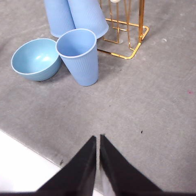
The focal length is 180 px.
the cup at <79, 56> maximum length - 0.12 metres
object width the cup at <79, 56> - 0.07 metres
farther from camera (the cup at <79, 56> vs the bowl at <36, 59>) - the bowl
